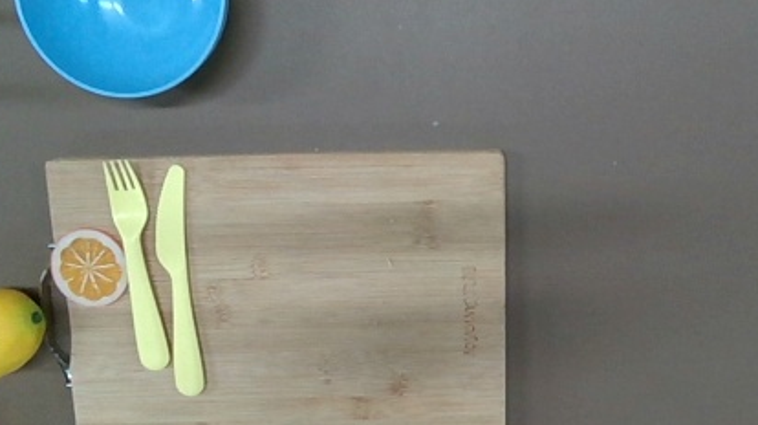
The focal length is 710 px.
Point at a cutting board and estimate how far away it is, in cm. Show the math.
Location: (350, 272)
Edge pixels: (70, 310), (504, 304)
Apparent size = sqrt((504 - 70)^2 + (310 - 304)^2) = 434 px
True size: about 32.2 cm
Depth = focal length * true size / apparent size = 710 * 32.2 / 434 = 52.7 cm
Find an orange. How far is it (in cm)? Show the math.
Location: (88, 268)
Edge pixels: (88, 229), (88, 305)
Apparent size = 305 - 229 = 76 px
True size: about 5.6 cm
Depth = focal length * true size / apparent size = 710 * 5.6 / 76 = 52.3 cm
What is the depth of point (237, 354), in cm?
53.1
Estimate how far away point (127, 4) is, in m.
0.49
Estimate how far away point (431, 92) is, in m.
0.51
